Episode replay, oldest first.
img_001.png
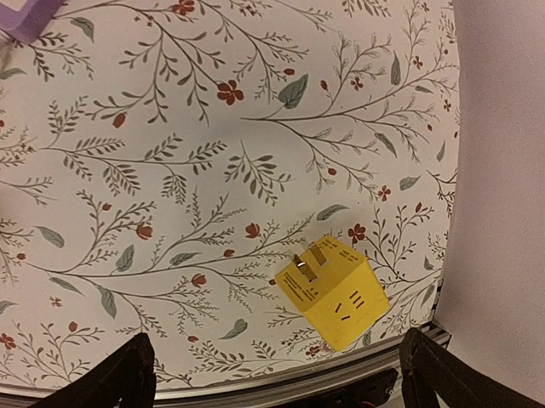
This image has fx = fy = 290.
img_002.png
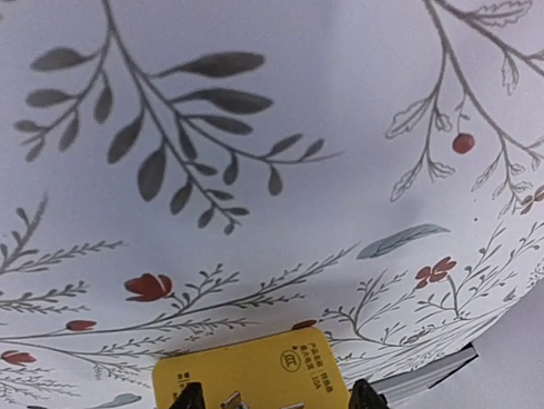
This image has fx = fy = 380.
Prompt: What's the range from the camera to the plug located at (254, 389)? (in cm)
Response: About 10.8 cm.

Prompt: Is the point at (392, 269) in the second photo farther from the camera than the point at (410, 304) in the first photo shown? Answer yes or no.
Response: No.

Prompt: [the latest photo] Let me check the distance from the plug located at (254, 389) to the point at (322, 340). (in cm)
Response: About 2.8 cm.

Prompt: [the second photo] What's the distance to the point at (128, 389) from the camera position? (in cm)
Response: About 12.8 cm.

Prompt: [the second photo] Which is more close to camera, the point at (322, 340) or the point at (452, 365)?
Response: The point at (322, 340).

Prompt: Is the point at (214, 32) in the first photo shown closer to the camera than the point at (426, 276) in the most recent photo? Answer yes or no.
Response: No.

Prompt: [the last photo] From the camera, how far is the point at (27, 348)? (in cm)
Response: About 8.9 cm.

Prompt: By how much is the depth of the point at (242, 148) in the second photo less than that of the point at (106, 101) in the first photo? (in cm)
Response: 10.4 cm.

